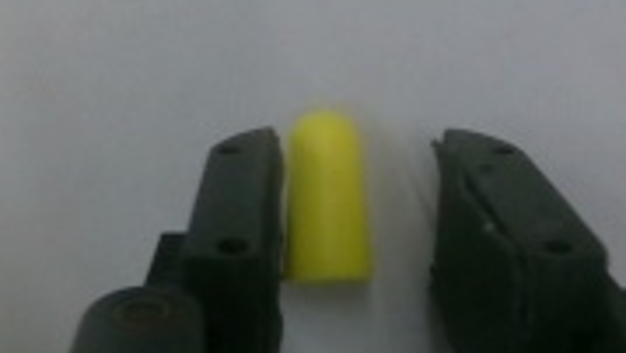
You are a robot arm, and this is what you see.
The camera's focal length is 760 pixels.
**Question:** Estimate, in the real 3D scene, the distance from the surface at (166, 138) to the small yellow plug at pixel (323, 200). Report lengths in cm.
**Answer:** ~3.3 cm.

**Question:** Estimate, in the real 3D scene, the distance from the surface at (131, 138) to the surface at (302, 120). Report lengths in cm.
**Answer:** ~2.8 cm.

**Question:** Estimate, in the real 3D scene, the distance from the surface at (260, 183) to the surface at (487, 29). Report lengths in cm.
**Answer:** ~5.3 cm.

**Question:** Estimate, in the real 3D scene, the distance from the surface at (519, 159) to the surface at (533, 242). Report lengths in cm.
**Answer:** ~1.8 cm.

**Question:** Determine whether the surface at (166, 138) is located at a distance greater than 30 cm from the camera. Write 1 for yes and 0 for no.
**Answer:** 0

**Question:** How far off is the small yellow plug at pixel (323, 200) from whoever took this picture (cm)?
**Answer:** ~9.8 cm.

